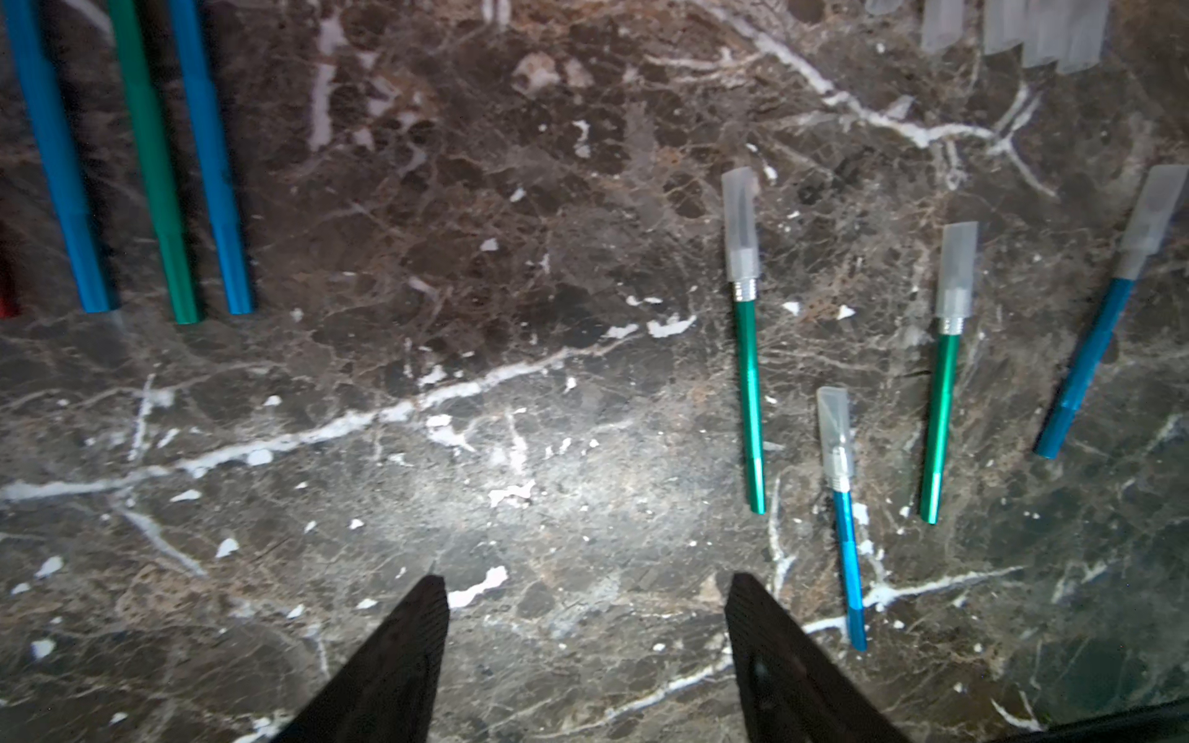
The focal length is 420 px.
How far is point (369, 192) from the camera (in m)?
0.146
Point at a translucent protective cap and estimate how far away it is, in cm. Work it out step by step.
Pixel: (831, 395)
Endpoints: (831, 387), (840, 491)
Span in pixels = √((840 - 831)² + (491 - 387)²) = 104 px
Actual span ≈ 4.8 cm
Distance from the camera = focal length · actual span / span in pixels = 420 · 4.8 / 104 = 19.4 cm
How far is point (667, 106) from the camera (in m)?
0.161
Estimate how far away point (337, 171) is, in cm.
14.3
